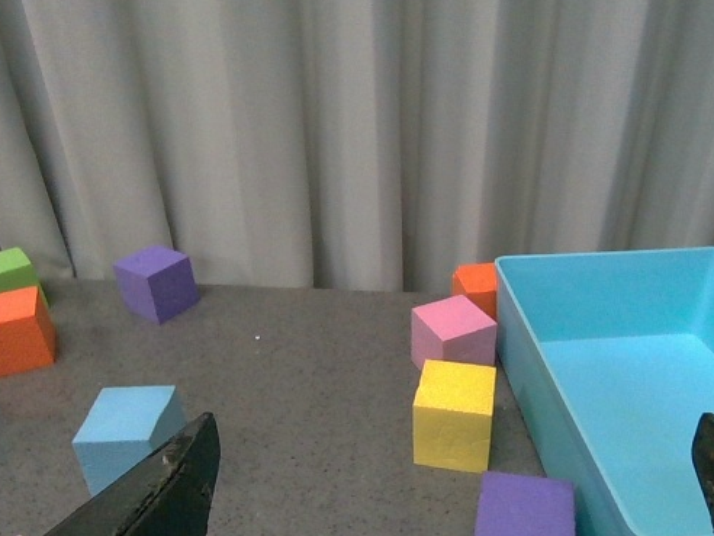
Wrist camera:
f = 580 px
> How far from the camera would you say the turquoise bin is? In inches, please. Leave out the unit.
20.6
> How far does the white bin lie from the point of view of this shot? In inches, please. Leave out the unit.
no white bin in view
